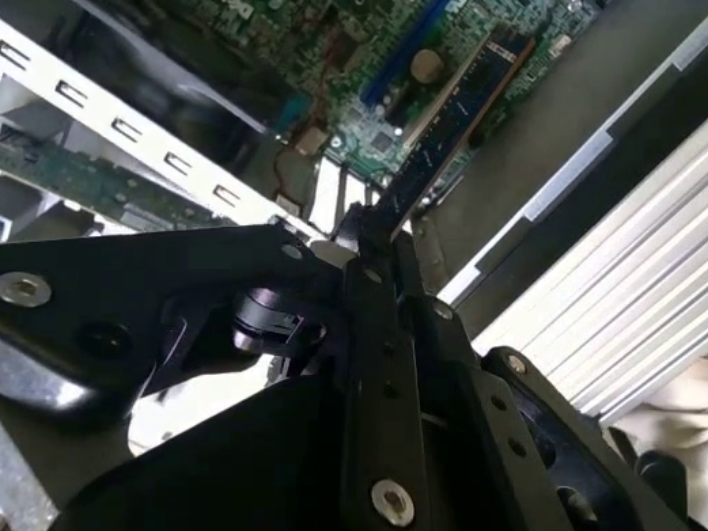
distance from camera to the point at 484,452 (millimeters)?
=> 78 millimeters
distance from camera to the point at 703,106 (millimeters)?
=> 199 millimeters
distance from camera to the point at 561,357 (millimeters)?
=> 470 millimeters
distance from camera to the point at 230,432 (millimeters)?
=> 73 millimeters
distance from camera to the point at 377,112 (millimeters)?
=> 348 millimeters
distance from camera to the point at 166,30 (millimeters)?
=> 238 millimeters
